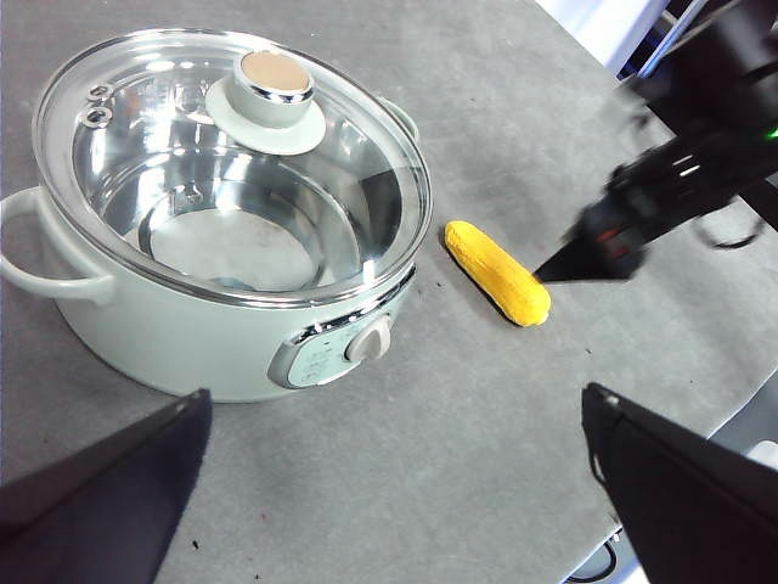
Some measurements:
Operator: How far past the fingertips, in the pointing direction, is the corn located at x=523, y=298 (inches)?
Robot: 14 in
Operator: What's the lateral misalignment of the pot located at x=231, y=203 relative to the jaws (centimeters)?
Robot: left 14 cm
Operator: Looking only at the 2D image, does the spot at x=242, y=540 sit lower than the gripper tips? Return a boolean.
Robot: true
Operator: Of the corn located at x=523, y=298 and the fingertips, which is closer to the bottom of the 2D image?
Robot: the fingertips
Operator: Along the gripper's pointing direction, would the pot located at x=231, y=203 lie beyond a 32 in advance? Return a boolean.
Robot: false
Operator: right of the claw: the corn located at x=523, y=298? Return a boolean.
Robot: true
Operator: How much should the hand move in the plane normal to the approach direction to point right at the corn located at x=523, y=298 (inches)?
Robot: right 5 in and down 4 in
